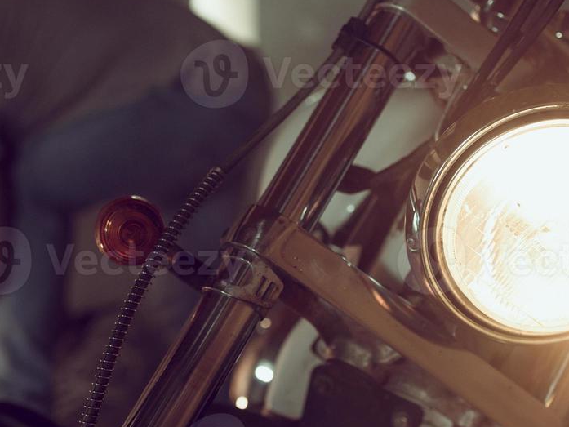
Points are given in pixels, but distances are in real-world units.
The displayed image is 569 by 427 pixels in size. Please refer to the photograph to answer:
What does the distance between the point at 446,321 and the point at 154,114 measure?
1494 mm

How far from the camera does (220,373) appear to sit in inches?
27.5

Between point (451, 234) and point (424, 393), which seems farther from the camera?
point (424, 393)

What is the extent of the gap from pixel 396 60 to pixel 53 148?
1592mm

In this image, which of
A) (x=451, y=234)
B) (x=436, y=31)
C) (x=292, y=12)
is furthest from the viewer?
(x=292, y=12)

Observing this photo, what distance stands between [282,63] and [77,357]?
151 centimetres

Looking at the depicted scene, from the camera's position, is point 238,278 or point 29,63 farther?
point 29,63

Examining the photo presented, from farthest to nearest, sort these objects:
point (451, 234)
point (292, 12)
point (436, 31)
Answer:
point (292, 12) > point (436, 31) > point (451, 234)

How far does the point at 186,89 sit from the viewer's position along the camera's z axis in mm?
2131

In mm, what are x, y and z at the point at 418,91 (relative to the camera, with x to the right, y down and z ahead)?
(191, -172, 1054)

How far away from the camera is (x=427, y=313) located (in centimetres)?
78

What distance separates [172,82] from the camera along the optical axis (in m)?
2.12

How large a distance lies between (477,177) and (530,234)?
7 centimetres

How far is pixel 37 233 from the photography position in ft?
7.61

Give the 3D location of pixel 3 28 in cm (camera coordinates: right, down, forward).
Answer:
(-83, -54, 217)

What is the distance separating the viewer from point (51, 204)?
91.0 inches

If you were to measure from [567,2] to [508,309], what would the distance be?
92.9 inches

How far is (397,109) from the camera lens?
1058mm

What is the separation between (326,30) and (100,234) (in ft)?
7.96

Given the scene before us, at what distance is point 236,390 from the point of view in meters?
1.16

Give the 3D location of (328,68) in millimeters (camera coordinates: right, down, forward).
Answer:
(50, -163, 838)

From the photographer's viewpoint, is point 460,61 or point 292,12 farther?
point 292,12

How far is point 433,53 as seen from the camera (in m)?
0.90
